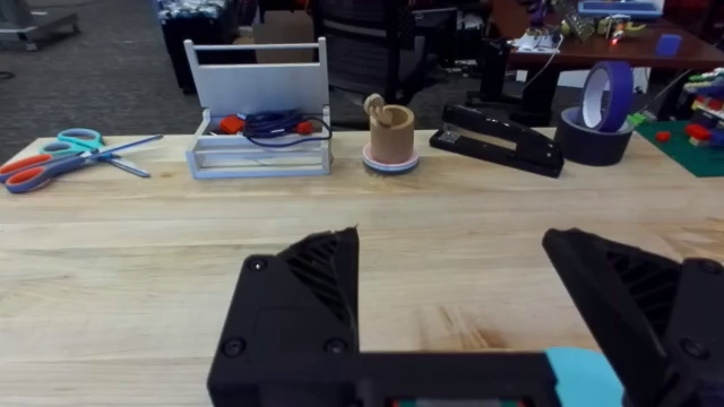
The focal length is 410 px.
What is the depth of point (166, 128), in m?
2.697
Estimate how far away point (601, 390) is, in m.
0.302
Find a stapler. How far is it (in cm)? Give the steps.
Pixel: (534, 156)
Endpoints: (443, 125), (562, 157)
Size in the image = sqrt((562 - 443)^2 + (157 - 125)^2) = 123 px
True size: about 16.6 cm
Depth = focal length * true size / size in the image = 410 * 16.6 / 123 = 55.3 cm
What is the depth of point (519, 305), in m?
0.373
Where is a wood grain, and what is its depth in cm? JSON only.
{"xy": [127, 247], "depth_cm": 44.4}
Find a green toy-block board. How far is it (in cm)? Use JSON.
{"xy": [699, 158], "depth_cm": 57.4}
